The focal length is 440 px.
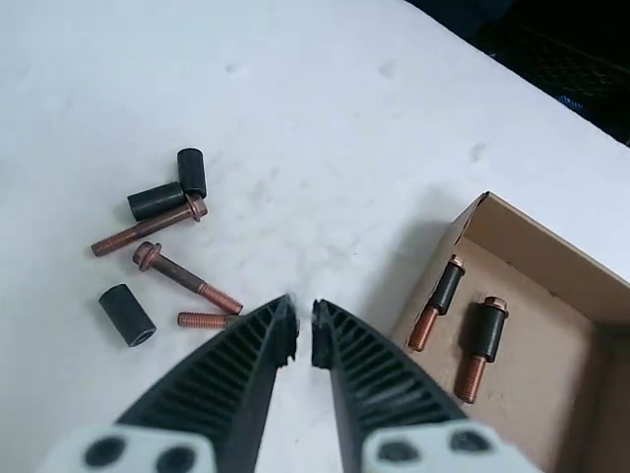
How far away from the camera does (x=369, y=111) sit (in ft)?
1.219

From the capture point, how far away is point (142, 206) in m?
0.282

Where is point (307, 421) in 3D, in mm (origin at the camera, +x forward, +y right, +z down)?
(264, -10, 109)

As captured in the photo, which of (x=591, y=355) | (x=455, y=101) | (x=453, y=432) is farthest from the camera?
(x=455, y=101)

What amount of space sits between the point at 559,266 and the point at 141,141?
1.018 ft

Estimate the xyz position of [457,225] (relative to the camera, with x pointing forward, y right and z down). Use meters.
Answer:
(0.310, 0.093, -0.008)

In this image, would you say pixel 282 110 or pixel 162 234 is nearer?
pixel 162 234

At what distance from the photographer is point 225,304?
0.906 ft

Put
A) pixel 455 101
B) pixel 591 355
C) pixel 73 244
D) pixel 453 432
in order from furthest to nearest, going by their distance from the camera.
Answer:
1. pixel 455 101
2. pixel 591 355
3. pixel 73 244
4. pixel 453 432

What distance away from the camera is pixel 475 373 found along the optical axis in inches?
11.28

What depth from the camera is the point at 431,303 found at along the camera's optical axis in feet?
0.962

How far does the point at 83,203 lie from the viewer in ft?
0.959

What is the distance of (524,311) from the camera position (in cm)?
32.4

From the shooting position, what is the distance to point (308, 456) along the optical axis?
0.257 meters

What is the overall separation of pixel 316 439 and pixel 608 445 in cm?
18.4

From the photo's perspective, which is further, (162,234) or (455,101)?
(455,101)

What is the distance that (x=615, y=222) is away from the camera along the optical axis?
0.382 metres

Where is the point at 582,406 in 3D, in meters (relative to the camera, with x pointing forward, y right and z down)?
(0.306, 0.177, 0.116)

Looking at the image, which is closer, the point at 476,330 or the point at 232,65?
the point at 476,330

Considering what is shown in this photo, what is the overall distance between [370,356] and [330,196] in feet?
0.762

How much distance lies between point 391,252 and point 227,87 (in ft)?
0.600

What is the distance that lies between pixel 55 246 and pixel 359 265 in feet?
0.643

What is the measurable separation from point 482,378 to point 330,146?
201 millimetres
